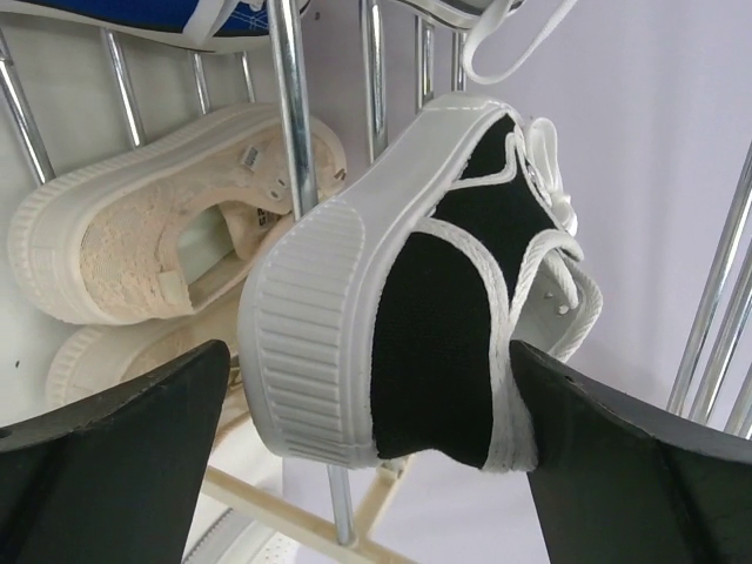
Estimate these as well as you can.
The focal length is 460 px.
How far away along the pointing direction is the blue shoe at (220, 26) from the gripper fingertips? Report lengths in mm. 199 mm
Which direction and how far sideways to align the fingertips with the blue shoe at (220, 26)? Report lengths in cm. left by 8.4 cm
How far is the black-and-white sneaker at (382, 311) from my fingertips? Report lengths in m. 0.033 m
